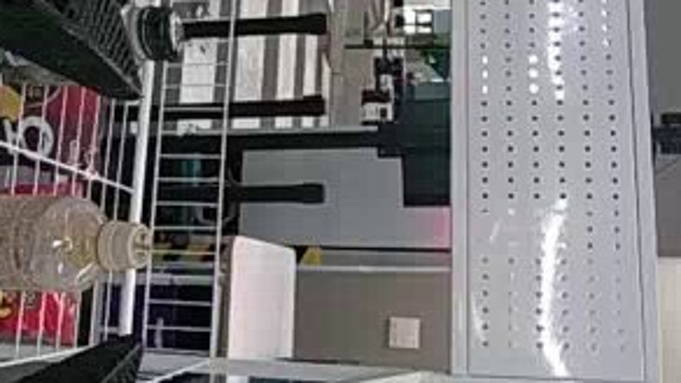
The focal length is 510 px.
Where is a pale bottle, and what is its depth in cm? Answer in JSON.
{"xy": [17, 241], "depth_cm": 28.8}
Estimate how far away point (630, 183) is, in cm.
48.3
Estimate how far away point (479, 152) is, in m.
0.509
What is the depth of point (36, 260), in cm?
28.9
